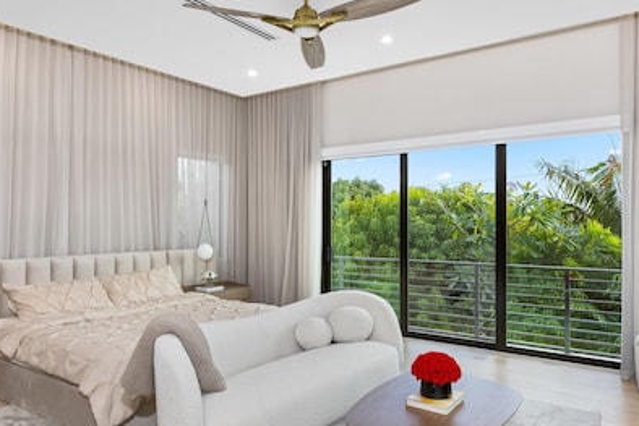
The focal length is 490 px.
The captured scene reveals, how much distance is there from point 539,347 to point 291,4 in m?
3.88

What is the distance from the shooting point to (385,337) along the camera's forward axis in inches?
148

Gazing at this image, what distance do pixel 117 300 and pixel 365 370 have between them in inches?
95.2

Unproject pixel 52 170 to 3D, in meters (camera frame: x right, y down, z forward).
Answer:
(-2.48, -0.39, 4.56)

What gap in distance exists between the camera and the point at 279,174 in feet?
20.5

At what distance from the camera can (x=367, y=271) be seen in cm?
583

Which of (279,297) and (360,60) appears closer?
(360,60)

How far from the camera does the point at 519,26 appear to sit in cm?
397

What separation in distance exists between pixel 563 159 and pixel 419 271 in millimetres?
1846

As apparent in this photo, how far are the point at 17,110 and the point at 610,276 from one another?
5569mm

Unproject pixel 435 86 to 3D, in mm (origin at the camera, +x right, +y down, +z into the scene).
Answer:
(1208, -1314, 5152)

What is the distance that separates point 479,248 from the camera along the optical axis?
5.07 m

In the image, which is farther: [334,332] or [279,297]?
[279,297]

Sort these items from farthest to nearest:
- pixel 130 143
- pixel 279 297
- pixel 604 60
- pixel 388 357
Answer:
pixel 279 297, pixel 130 143, pixel 604 60, pixel 388 357

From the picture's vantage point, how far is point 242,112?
6.61 m

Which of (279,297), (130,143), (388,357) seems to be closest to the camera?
(388,357)

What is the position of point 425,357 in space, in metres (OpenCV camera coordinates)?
(0.58, 0.79, 2.64)

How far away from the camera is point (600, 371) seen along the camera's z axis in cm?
425

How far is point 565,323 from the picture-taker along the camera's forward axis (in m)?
4.72

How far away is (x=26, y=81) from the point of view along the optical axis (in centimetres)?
440

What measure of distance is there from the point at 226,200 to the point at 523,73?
12.2 ft

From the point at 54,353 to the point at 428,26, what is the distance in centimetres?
361

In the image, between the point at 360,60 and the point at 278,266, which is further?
the point at 278,266
